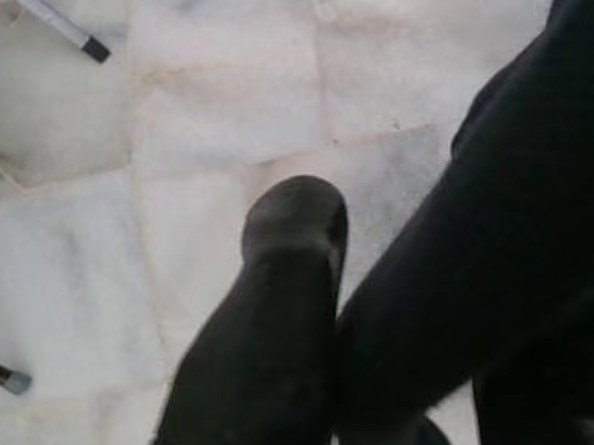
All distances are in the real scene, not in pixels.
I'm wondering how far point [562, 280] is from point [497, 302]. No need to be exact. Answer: The vector from point [497, 302] to point [562, 280] has a length of 9 millimeters.
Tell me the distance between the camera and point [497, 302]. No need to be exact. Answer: From the lens, point [497, 302] is about 83 millimeters away.
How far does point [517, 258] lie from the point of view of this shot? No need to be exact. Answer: The picture puts point [517, 258] at a depth of 79 millimeters.
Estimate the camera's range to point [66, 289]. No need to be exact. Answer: In this image, the depth of point [66, 289] is roughly 814 millimeters.
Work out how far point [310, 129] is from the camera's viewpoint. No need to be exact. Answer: From where the picture was taken, point [310, 129] is about 745 millimeters away.
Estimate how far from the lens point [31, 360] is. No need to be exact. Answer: Point [31, 360] is at a depth of 813 millimeters.
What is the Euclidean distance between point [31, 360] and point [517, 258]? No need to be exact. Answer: The 3D distance between point [31, 360] and point [517, 258] comes to 837 millimeters.
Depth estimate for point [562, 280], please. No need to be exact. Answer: From the lens, point [562, 280] is about 79 millimeters away.
